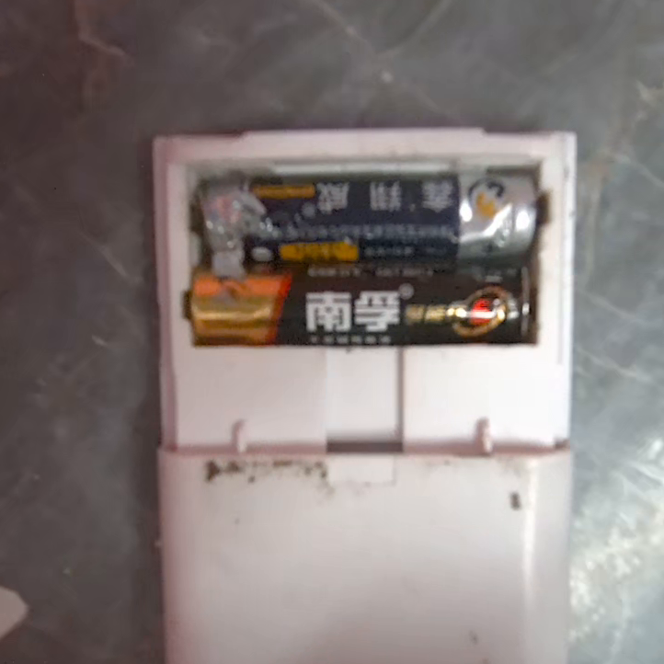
At full length, the blue-and-silver battery @ (319,218) measures close to 4.3cm.
